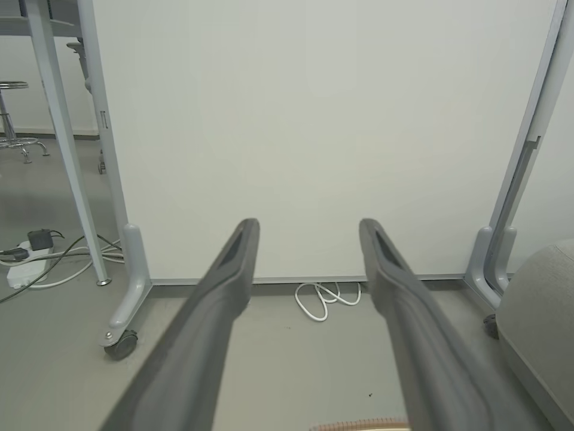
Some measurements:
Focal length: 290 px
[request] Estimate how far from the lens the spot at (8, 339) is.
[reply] 74.3 cm.
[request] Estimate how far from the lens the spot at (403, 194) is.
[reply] 73.2 cm.
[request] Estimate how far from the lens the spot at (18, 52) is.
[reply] 242.3 cm.
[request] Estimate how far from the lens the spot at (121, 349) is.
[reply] 69.0 cm.
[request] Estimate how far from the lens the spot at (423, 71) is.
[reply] 60.6 cm.
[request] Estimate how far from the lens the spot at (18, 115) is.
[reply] 273.9 cm.
